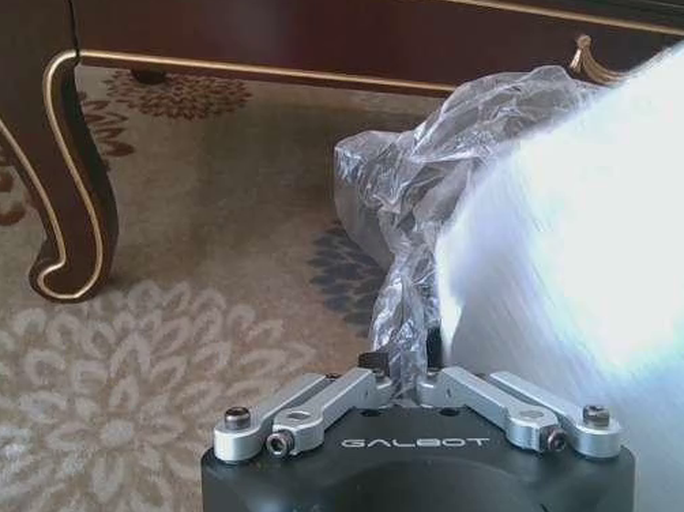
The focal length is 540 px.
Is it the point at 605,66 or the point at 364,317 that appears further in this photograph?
the point at 364,317

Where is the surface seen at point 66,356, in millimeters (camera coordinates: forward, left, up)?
(589, 295, -107)

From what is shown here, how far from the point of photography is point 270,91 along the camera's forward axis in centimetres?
121.2

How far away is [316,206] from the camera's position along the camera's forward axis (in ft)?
2.867

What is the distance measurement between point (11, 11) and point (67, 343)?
0.338 meters

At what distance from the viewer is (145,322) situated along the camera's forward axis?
0.642 meters

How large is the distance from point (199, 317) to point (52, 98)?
286mm

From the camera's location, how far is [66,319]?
62.8cm

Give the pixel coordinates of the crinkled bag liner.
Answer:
(402, 196)

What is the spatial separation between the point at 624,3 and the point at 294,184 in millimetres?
562

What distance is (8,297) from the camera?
25.19 inches

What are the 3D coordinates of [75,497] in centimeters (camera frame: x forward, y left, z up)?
(47.9, 23.0, -20.9)

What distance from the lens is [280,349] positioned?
63.3cm

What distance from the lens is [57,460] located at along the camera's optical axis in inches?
19.71

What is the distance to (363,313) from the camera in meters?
0.699

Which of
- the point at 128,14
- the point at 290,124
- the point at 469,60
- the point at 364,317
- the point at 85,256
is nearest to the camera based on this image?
the point at 128,14

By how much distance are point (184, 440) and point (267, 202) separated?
0.421 meters

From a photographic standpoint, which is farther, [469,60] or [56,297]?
[56,297]
